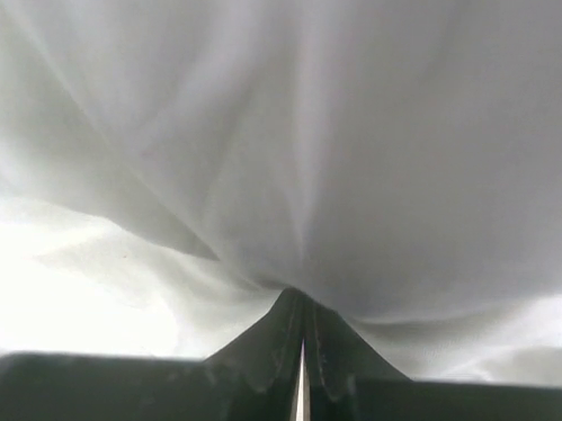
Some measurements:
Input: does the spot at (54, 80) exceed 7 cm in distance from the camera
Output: Yep
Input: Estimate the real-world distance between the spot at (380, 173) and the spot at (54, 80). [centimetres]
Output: ~10.9 cm
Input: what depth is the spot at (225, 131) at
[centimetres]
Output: ~14.2 cm
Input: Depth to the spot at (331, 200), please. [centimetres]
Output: ~14.4 cm
